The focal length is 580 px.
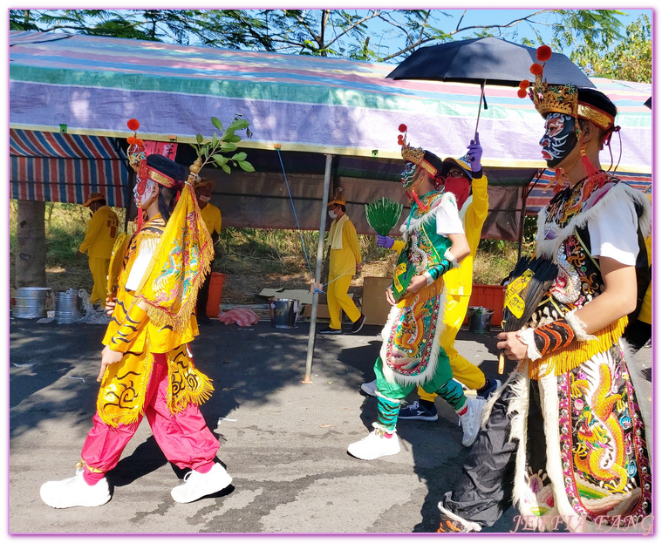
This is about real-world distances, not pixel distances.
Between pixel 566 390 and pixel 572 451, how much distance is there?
8.6 inches

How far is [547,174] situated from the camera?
8406 millimetres

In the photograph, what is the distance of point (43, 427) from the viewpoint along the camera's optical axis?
4.08 meters

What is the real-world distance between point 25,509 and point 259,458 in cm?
134

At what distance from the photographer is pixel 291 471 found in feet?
11.7

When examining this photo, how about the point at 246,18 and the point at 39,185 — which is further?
the point at 246,18

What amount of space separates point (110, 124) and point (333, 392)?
302 cm

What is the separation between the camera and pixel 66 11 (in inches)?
379

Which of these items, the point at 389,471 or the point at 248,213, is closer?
the point at 389,471

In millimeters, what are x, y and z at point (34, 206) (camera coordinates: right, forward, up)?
(-4486, 8797, 990)

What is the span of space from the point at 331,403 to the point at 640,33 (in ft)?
45.2

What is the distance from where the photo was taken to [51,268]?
38.5 feet

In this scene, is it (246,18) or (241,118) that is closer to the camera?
(241,118)

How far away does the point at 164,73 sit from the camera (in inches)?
204

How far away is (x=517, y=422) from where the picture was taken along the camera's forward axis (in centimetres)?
215

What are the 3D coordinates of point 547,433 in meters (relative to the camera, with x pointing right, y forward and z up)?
(0.78, 2.08, -0.58)

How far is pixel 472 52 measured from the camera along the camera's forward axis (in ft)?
14.9

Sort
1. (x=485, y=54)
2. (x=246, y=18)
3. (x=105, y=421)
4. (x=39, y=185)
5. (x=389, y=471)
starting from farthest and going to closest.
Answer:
(x=246, y=18) → (x=39, y=185) → (x=485, y=54) → (x=389, y=471) → (x=105, y=421)

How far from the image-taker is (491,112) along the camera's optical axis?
5.29 m

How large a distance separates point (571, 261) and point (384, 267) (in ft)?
37.1

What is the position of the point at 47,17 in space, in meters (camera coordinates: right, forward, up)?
(-4.63, 9.49, 4.14)

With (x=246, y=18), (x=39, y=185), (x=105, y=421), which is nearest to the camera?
(x=105, y=421)

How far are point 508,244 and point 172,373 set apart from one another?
39.2ft
